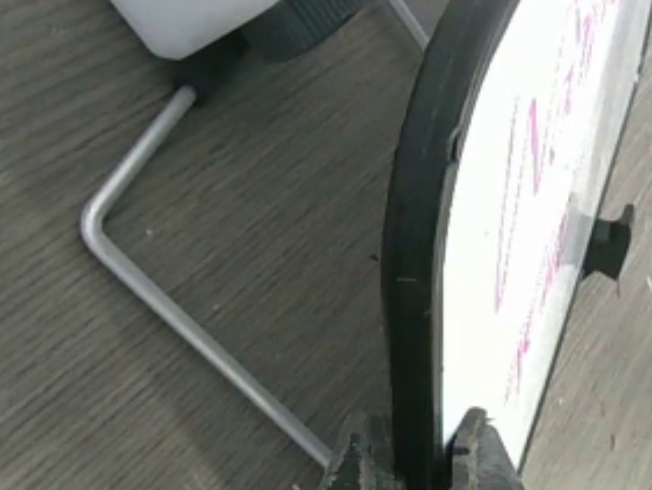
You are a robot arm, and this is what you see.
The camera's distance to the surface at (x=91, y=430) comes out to 8.3 inches.
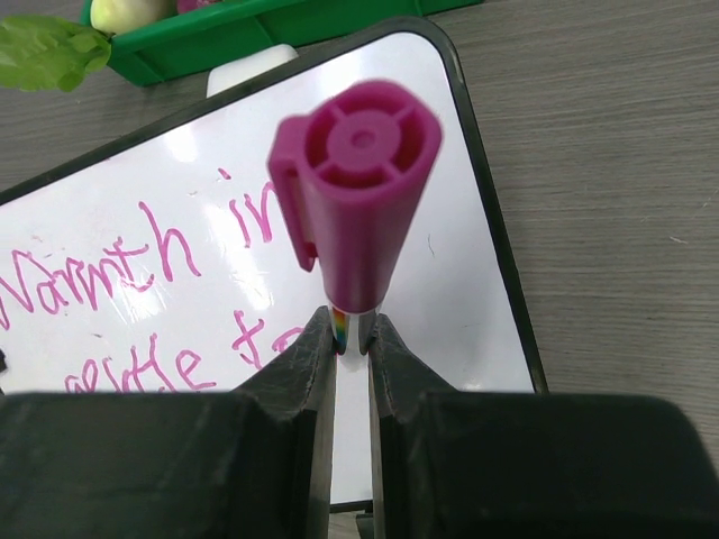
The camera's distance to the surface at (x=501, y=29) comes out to 12.0 inches.
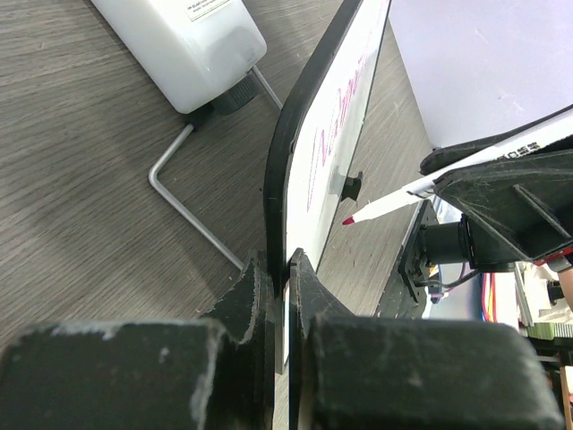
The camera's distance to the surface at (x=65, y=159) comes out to 7.0 inches.
